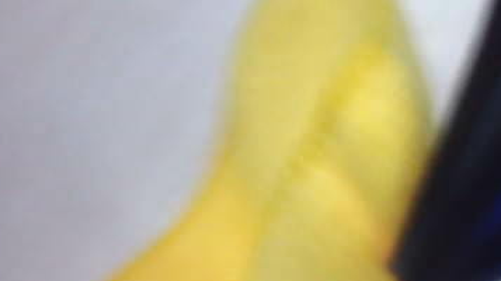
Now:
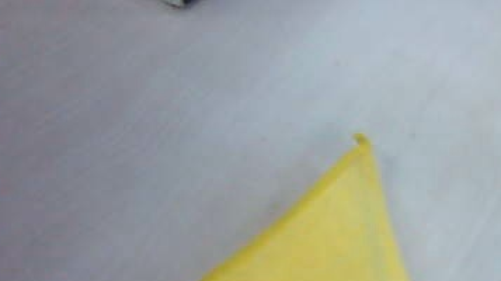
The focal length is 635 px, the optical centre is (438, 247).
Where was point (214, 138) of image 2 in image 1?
[140, 76]
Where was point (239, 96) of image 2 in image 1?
[163, 32]
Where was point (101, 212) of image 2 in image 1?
[31, 156]
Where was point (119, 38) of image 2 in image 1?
out of view
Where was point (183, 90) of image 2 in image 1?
[104, 30]
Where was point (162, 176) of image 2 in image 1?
[89, 116]
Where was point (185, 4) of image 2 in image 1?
out of view
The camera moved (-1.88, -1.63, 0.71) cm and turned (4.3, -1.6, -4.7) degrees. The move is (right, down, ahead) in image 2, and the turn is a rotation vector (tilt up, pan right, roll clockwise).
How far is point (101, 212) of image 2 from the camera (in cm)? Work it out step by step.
Match in image 1: (31, 156)
Lens distortion: small
Corrected for the turn = (31, 156) rotated by (-4.3, 1.6, 4.7) degrees = (66, 174)
Shift in y = 174 − 212 = -38 px
Pixels from centre = 174 − 247 = -73 px
Depth = (focal length × move down − pixels from centre × move ahead) / shift = (635 × (-1.63) − (-73) × 0.71) / (-38) = (-1035.05 − (-51.83)) / (-38) = -983.22 / (-38) = 25.9 cm
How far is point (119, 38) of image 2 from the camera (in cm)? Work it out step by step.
Match in image 1: out of view, so can't triangulate
Depth by eye ≈ 32.0 cm
